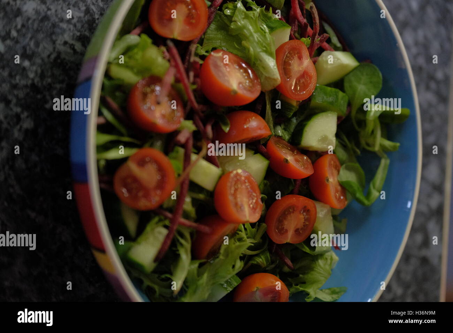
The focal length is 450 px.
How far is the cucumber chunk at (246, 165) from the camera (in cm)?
22.8
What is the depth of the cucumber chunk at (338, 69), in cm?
26.0
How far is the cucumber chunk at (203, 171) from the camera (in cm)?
21.1
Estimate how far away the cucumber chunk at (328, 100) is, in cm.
25.5
